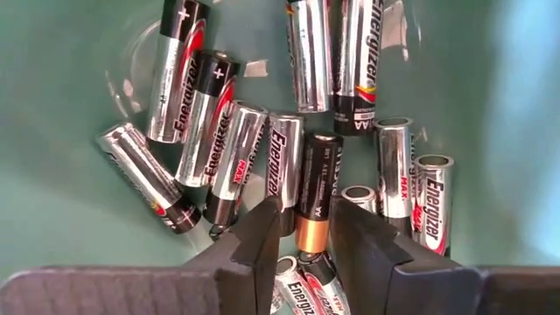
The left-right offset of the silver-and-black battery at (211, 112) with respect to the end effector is 3.5 centimeters to the left.
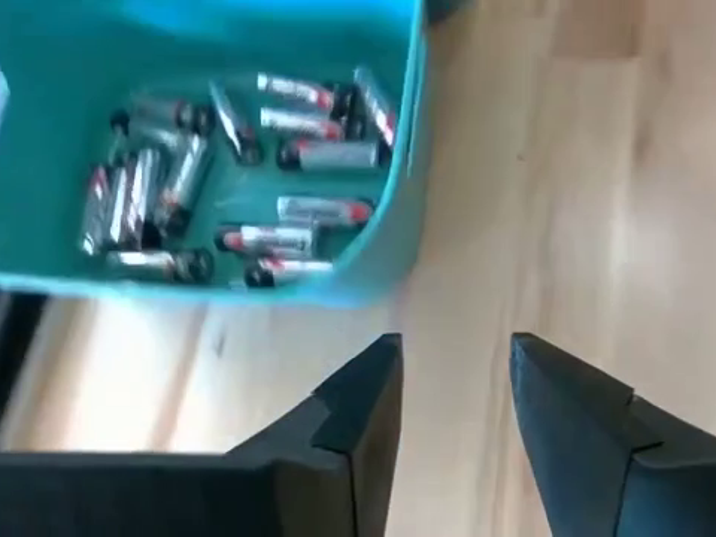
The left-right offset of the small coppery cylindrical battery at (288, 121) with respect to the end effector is 7.7 centimeters to the left.
